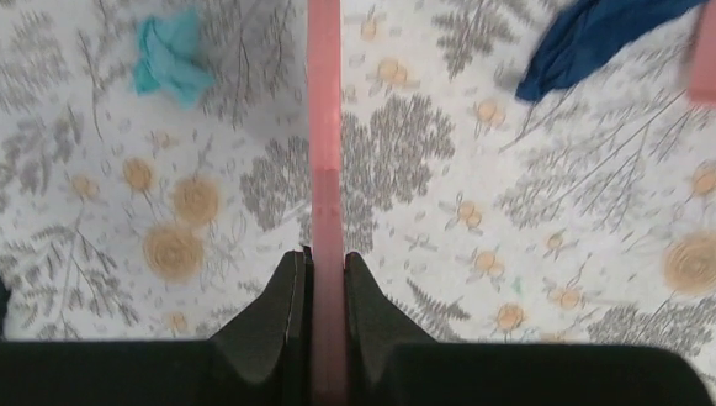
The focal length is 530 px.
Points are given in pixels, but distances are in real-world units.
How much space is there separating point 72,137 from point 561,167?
29.3 centimetres

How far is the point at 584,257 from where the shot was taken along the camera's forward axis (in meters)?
0.332

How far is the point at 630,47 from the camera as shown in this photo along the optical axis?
28.6cm

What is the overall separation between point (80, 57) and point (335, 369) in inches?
10.78

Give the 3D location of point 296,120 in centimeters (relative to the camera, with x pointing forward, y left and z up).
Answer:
(30.6, 3.6, 4.8)

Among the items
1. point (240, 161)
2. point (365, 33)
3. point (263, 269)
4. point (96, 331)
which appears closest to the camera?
point (365, 33)

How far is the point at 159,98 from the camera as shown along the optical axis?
304 millimetres

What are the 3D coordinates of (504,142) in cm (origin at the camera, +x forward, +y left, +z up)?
(30.7, -8.4, 3.5)

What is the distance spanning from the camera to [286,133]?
12.17 inches

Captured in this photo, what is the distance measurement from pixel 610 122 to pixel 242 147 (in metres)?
0.211

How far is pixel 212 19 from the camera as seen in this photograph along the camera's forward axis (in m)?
0.287

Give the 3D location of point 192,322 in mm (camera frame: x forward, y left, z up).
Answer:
(359, 113, -81)

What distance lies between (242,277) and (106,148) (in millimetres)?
116

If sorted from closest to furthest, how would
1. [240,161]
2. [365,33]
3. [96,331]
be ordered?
[365,33] < [240,161] < [96,331]

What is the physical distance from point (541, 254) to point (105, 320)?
294 millimetres

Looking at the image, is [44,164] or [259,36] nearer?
[259,36]

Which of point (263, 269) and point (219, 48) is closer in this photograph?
point (219, 48)

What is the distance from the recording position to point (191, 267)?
343mm

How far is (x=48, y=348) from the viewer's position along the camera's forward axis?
0.033 metres

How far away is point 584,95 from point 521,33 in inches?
1.97

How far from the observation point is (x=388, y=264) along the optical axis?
33.7cm

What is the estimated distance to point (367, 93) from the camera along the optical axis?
29.9 centimetres
